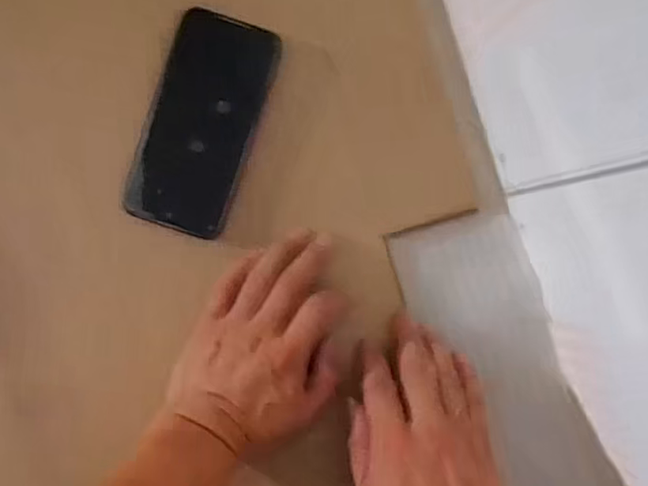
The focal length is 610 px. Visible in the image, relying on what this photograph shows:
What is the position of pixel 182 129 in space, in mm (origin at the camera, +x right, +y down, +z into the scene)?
(-105, -84, 442)

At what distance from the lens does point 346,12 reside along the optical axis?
0.447 metres

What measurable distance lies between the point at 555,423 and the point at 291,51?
1.340 feet

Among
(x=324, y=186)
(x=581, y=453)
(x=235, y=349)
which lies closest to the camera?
(x=235, y=349)

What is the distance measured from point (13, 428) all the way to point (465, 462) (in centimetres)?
32.3

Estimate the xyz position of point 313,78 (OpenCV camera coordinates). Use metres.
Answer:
(-0.009, -0.121, 0.448)

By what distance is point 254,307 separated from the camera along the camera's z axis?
0.424 metres

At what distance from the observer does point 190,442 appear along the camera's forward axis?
0.354m

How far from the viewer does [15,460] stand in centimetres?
43.0

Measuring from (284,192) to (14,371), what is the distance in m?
0.245

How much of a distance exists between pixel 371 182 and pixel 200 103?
14.1cm

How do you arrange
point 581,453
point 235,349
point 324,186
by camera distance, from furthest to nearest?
point 581,453
point 324,186
point 235,349

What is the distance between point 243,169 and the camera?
1.481 ft

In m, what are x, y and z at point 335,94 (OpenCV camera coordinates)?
(0.008, -0.109, 0.452)

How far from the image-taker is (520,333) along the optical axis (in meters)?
0.484

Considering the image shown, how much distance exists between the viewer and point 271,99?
1.474 ft

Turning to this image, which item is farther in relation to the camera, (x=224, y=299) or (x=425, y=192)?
(x=425, y=192)

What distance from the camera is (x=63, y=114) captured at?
0.449 m

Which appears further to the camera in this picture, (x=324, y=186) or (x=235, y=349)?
(x=324, y=186)

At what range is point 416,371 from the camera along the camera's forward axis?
42.4cm

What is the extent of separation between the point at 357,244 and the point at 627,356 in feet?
0.618

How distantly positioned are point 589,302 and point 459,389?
10.1 centimetres
